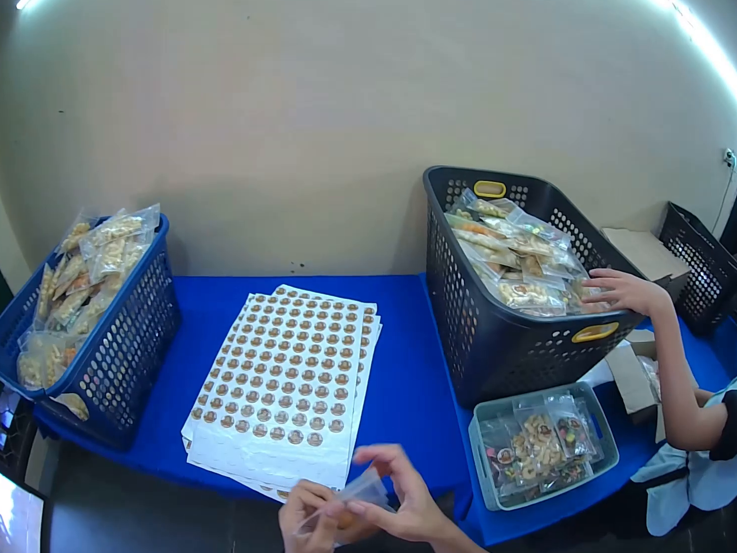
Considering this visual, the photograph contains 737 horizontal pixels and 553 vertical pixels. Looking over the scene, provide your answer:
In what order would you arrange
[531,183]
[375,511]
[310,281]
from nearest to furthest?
1. [375,511]
2. [531,183]
3. [310,281]

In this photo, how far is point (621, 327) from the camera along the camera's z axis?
0.386 meters

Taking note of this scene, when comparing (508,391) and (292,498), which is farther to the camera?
(508,391)

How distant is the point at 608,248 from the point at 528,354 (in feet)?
1.274

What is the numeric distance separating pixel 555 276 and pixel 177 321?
37.19 inches

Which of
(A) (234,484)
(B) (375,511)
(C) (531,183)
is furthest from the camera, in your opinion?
(C) (531,183)

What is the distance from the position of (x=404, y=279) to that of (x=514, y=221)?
0.397m

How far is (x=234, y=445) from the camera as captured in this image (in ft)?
1.661

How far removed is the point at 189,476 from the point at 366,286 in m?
0.719

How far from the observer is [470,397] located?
553 millimetres

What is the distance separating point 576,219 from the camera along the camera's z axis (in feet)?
2.158

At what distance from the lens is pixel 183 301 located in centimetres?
81.2

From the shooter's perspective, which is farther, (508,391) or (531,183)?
(531,183)

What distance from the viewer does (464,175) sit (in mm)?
761

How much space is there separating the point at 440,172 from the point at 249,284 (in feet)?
2.122

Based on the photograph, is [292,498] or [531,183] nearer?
[292,498]

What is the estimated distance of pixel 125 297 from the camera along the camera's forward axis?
0.447 meters

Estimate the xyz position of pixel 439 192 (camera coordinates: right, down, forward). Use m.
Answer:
(0.189, -0.222, 0.779)

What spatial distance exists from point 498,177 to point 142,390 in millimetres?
1052

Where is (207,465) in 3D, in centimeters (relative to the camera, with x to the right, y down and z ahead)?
(-32.2, 38.1, 46.5)

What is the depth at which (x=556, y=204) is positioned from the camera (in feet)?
2.396

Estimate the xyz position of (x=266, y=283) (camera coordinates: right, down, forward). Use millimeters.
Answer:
(-316, 23, 917)

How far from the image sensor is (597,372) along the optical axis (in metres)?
0.631
